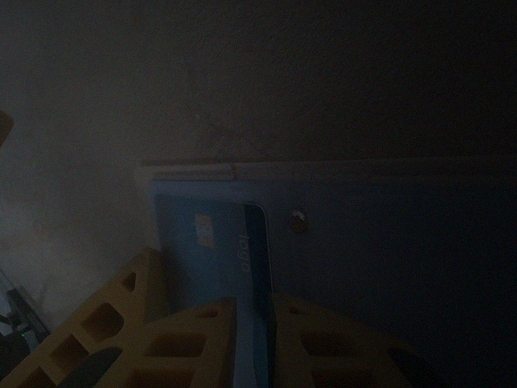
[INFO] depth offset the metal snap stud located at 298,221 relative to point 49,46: -0.080 meters
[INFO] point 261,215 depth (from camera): 0.095 meters
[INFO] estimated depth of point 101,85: 0.144 meters
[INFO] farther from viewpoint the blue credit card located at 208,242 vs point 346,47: The blue credit card located at 208,242
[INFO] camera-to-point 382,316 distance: 0.079 meters
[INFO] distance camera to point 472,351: 0.068 meters
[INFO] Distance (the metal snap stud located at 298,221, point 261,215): 0.012 meters
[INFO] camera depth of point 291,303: 0.084 meters
